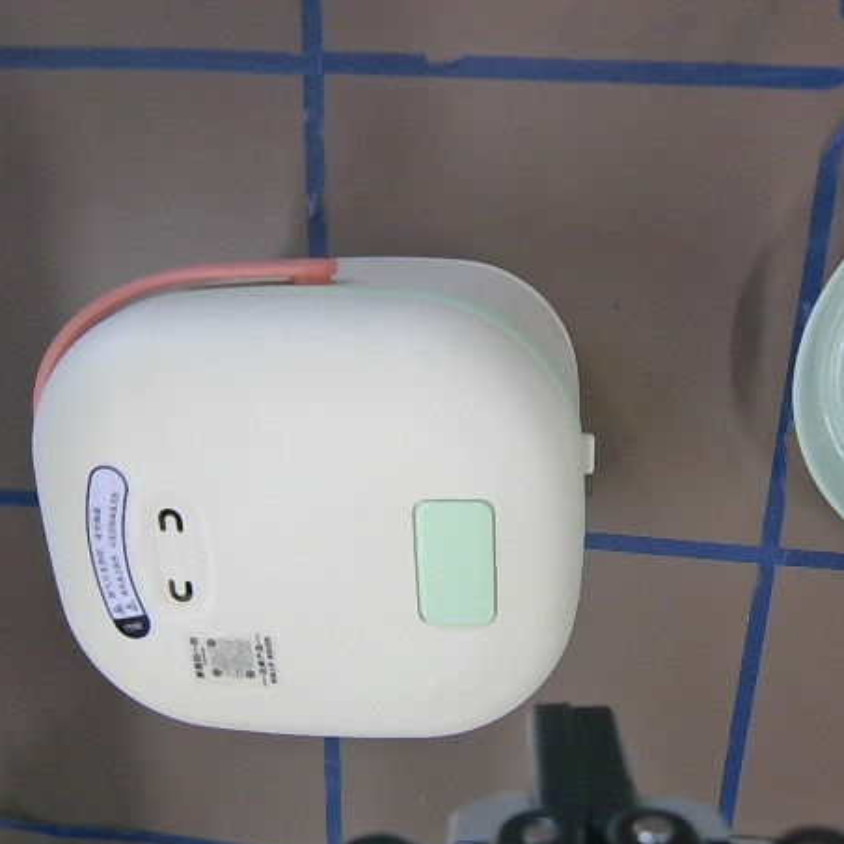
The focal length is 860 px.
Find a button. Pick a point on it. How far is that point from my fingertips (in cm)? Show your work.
Where the fingertips would meet: at (572, 765), depth ≈ 16.0 cm
Button: at (459, 559), depth ≈ 27.5 cm
Ahead = object depth - fingertip depth = 27.5 - 16.0 = 11.5 cm
Right of the fingertips ≈ -2.8 cm
Down from the fingertips ≈ -2.2 cm
Total distance = sqrt(ahead^2 + right^2 + down^2) = sqrt(11.5^2 + (-2.8)^2 + (-2.2)^2) = 12.0 cm
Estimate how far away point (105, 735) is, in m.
0.55
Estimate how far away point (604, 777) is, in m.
0.13
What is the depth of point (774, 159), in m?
0.40
